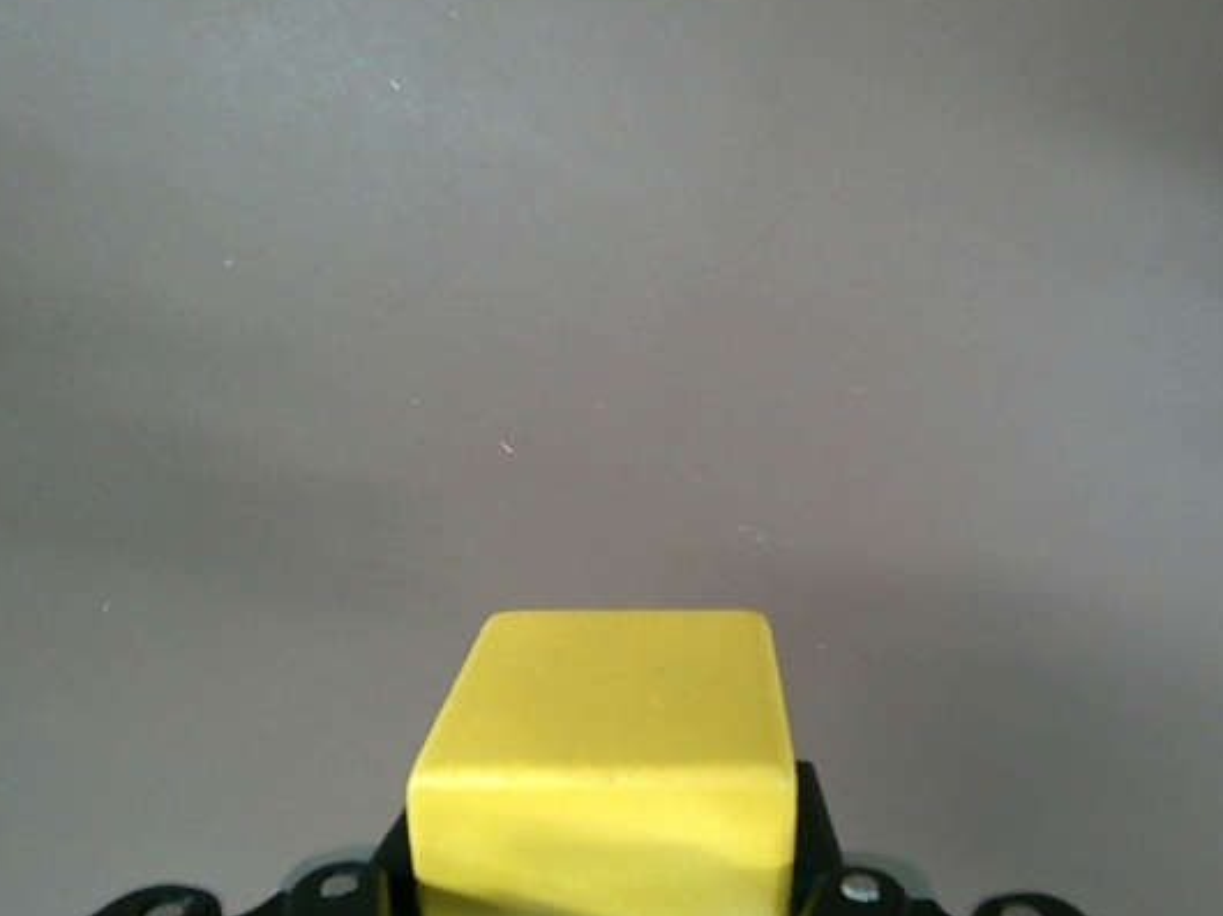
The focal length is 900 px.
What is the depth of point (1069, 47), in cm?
32.8
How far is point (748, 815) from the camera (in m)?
0.111
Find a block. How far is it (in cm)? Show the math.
Pixel: (603, 783)
Endpoints: (409, 823), (794, 823)
Size in the image = 794 − 409 = 385 px
Physical size ≈ 5.0 cm
Depth = focal length × physical size ÷ size in the image = 900 × 5.0 ÷ 385 = 11.7 cm
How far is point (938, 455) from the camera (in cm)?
35.6
